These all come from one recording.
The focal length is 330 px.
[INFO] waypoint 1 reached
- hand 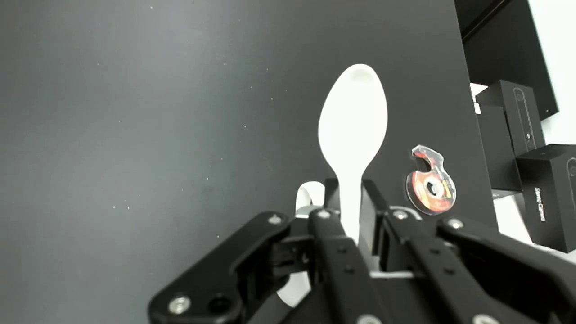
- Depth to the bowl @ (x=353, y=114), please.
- around 17.4 cm
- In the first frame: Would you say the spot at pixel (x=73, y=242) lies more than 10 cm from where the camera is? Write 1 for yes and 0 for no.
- 1
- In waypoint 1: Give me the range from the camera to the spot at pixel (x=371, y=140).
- around 17.3 cm
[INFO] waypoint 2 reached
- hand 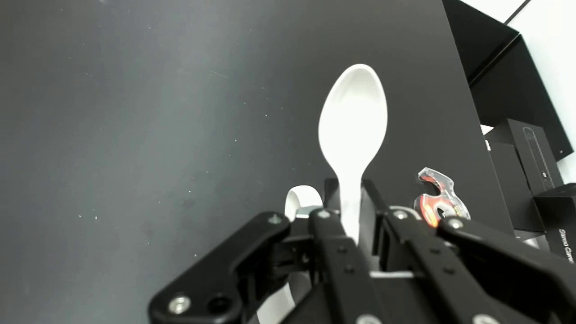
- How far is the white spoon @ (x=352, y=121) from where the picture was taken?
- around 19.0 cm
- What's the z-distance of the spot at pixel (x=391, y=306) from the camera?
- around 8.5 cm
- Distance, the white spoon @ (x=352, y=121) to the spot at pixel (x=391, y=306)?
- around 12.1 cm
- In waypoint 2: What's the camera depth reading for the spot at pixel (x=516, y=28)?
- around 103.0 cm
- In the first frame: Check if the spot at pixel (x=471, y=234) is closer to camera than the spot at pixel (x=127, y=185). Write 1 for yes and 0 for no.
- 1
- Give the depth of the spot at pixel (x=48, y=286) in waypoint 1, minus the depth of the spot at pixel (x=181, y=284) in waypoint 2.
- 20.5 cm
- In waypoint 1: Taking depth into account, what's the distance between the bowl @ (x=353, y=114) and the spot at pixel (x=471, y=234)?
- around 8.4 cm
